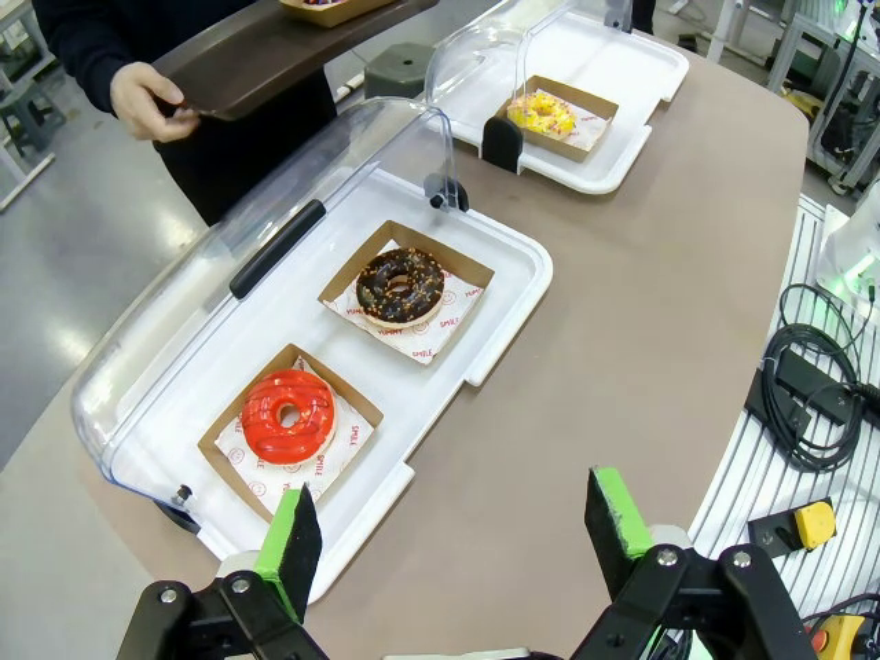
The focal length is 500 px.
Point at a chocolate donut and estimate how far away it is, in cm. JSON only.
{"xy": [399, 288], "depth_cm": 51.6}
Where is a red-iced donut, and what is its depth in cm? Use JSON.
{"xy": [282, 446], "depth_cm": 43.8}
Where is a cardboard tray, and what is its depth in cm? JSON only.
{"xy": [285, 358], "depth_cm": 48.4}
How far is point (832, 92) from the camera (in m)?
1.49
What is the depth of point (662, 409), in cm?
47.4
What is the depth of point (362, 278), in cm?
52.3
